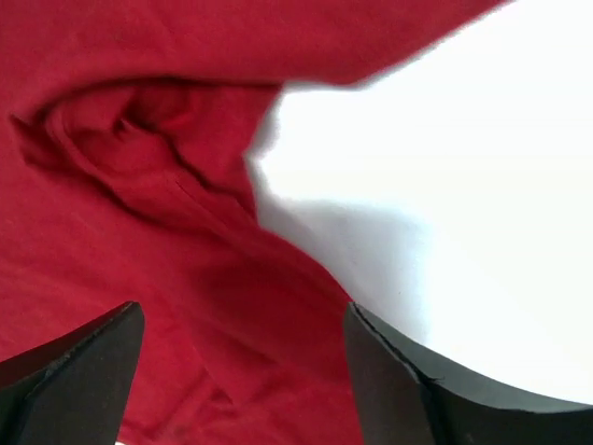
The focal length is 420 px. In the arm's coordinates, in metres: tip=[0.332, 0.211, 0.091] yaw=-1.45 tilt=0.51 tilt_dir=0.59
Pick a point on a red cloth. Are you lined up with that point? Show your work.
Red cloth: at (135, 101)
Where the gripper would land: (282, 244)
Offset right in the image ≈ -0.058 m
Offset up in the image ≈ 0.067 m
Image right, in the arm's axes = (cos(yaw), sin(yaw)) = (cos(-1.45), sin(-1.45)) = (0.121, -0.993)
Image up, in the arm's axes = (-sin(yaw), cos(yaw)) = (0.993, 0.121)
Move = offset right · image right + offset up · image up = -0.058 · (0.121, -0.993) + 0.067 · (0.993, 0.121) = (0.060, 0.066) m
Goal = tip + move = (0.332, 0.211) + (0.060, 0.066) = (0.392, 0.277) m
Distance to move = √(0.060² + 0.066²) = 0.089 m
Lined up (within 0.02 m)? 0.089 ≥ 0.02, so no
